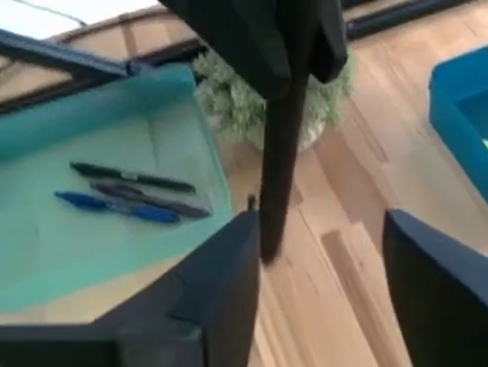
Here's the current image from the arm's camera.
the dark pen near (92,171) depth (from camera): 493 millimetres
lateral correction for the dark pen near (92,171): left
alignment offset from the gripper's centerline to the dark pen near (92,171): 219 millimetres left and 138 millimetres down
